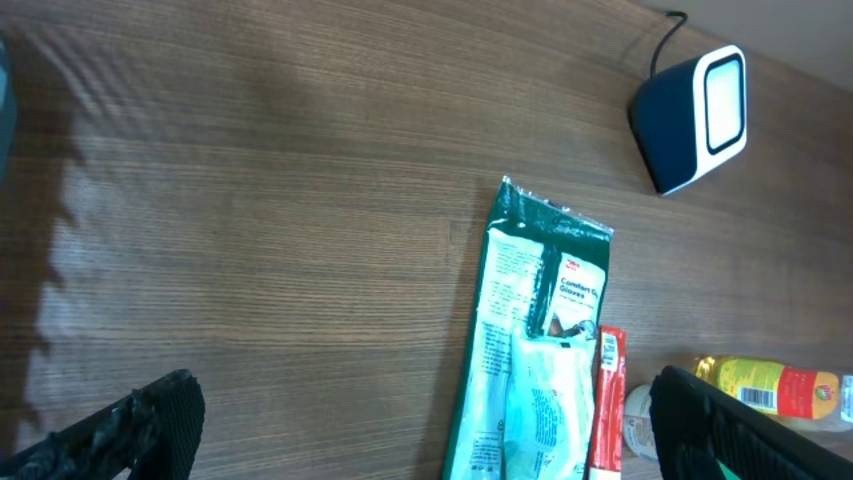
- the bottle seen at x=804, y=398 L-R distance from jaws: Right 32 cm
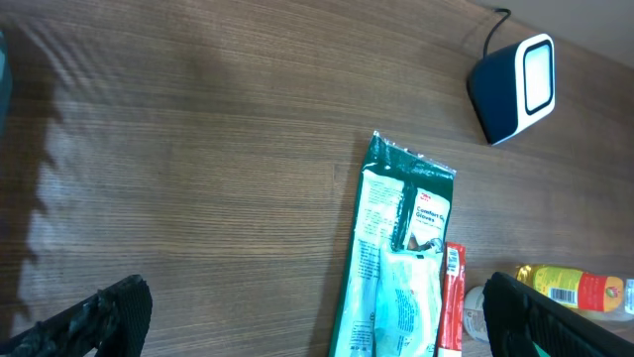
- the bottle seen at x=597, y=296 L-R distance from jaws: Right 32 cm
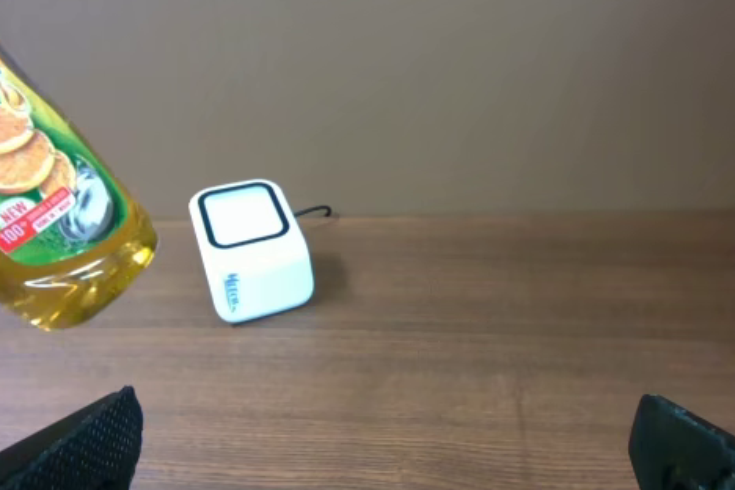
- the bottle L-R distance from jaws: Left 12 cm
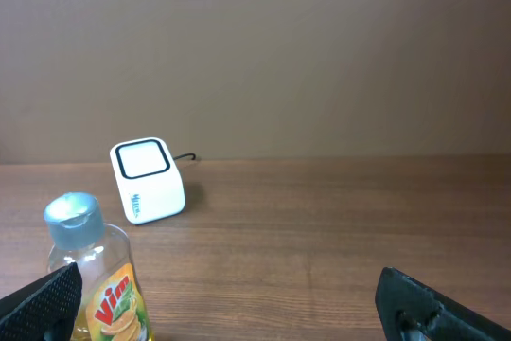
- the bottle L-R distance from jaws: Left 9 cm
